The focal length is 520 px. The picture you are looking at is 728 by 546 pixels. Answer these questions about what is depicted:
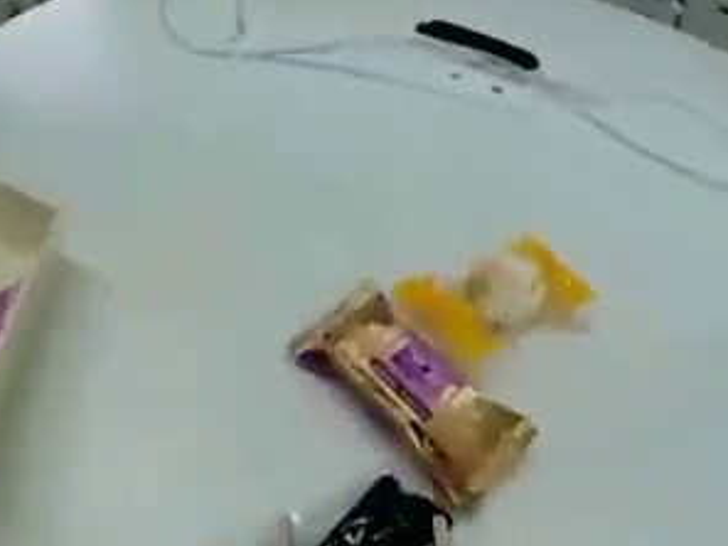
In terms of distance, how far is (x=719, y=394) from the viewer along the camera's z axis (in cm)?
21.5

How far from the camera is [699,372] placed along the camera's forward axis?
0.221 meters

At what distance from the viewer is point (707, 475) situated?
18.4 centimetres

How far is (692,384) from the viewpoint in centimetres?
21.5

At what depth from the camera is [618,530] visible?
0.546 feet
